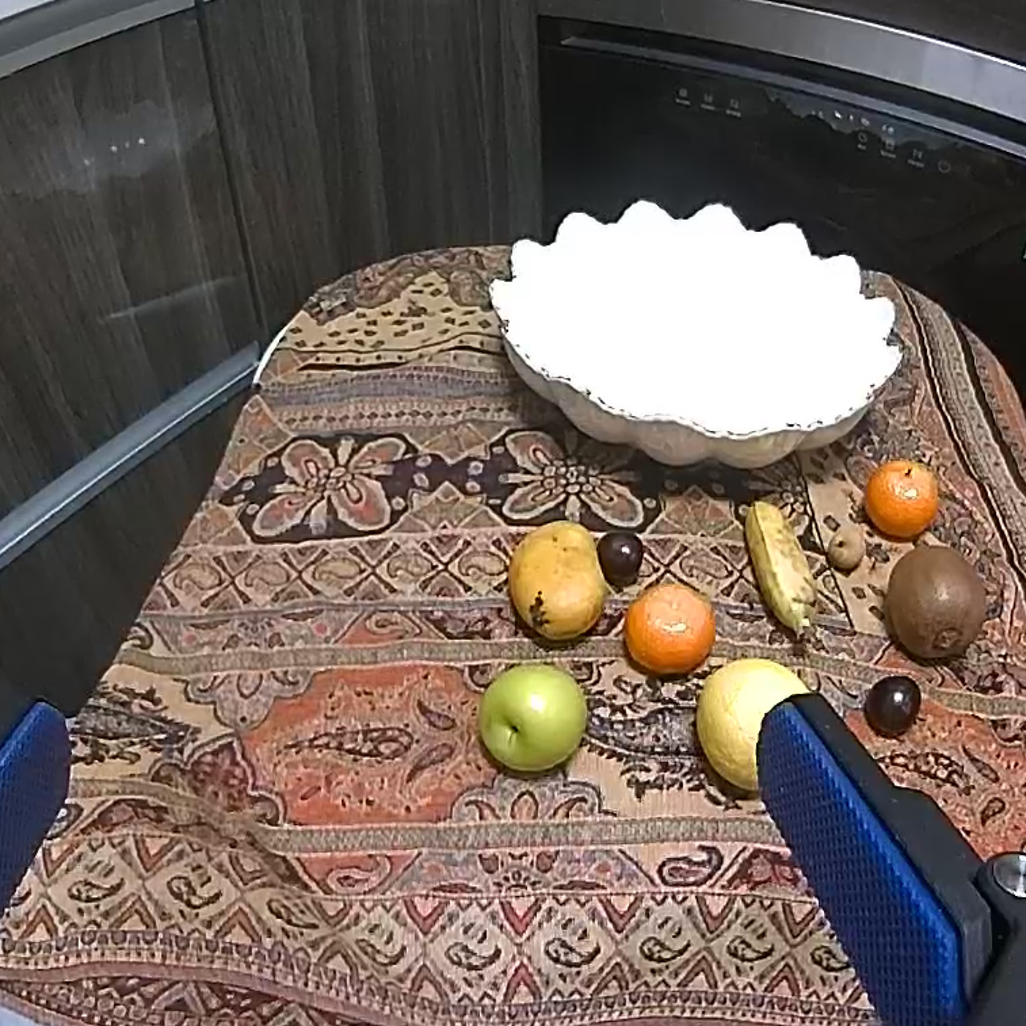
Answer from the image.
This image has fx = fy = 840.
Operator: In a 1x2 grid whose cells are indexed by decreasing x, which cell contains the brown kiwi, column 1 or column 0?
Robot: Column 0
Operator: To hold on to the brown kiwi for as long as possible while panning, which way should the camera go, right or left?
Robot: Right
